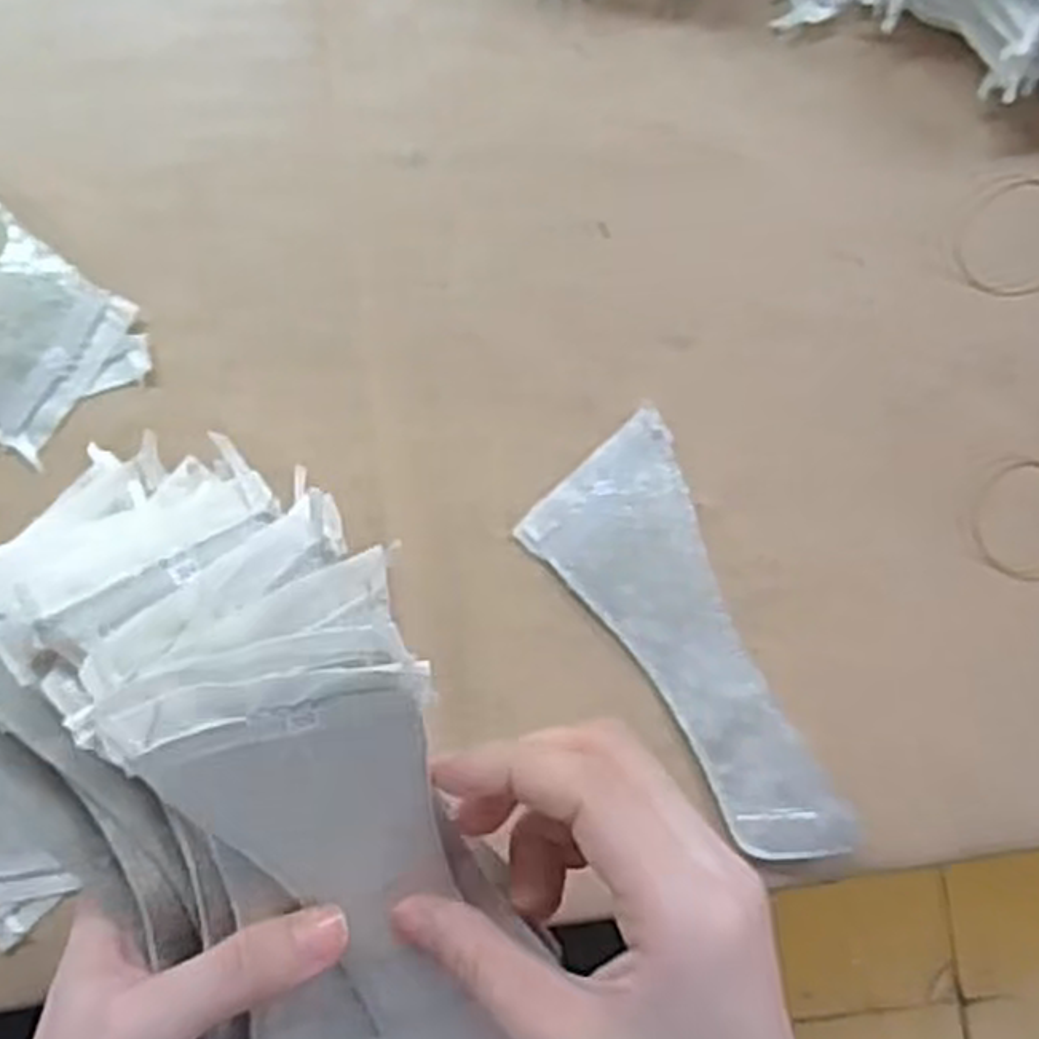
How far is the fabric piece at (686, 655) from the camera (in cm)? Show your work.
Endpoints: (614, 432), (820, 864)
Real span ≈ 17.3 cm
Span in the image = √((820 − 614)² + (864 − 432)²) = 479 px
Focal length ≈ 1210 px
Depth = focal length × real span ÷ span in the image = 1210 × 17.3 ÷ 479 = 43.7 cm
